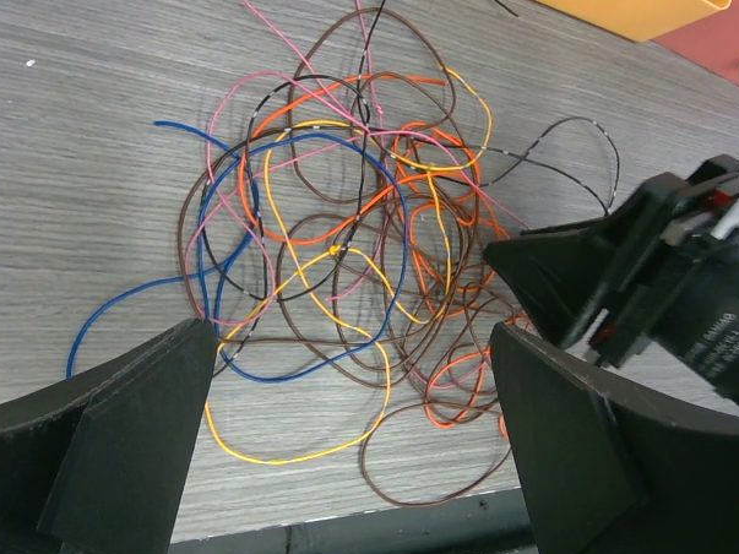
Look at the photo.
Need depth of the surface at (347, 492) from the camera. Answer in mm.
approximately 270 mm

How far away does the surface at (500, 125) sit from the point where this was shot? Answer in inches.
approximately 12.3 in

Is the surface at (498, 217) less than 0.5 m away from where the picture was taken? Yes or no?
yes

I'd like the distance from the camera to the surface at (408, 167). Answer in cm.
approximately 27.6 cm

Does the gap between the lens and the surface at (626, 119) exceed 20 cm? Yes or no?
yes

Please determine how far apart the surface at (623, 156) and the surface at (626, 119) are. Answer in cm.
approximately 2.8 cm

